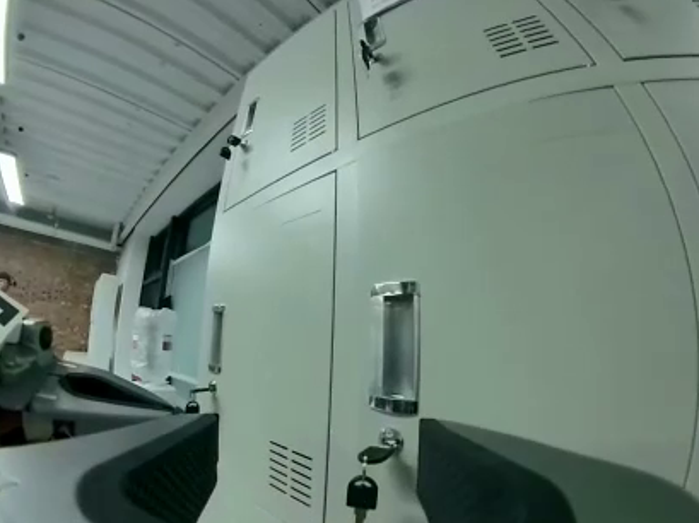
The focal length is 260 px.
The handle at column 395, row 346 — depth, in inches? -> Roughly 8.1 in from the viewpoint.
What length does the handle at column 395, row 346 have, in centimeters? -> About 10.9 cm, I think.
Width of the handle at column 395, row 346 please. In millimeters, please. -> Something like 40 mm.
